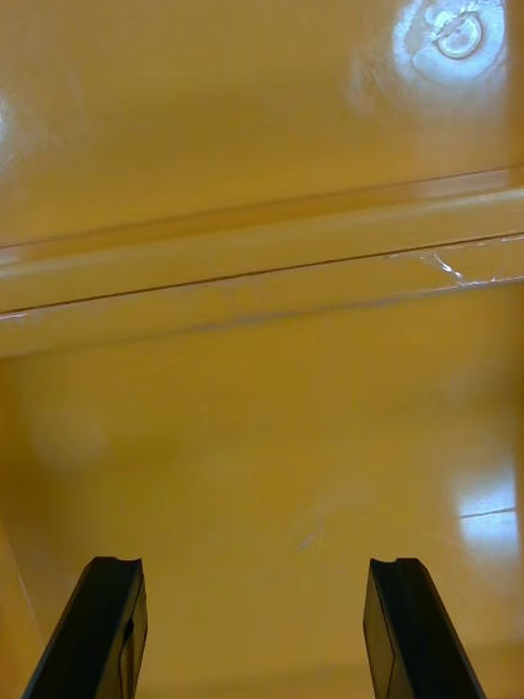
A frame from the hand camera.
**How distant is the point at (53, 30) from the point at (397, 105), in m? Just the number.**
0.145

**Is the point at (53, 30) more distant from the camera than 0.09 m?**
yep

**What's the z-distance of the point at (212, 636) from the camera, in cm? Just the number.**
28.7

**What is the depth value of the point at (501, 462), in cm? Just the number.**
25.8

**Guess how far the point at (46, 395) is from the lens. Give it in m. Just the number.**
0.243

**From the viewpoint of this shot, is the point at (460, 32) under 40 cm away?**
yep

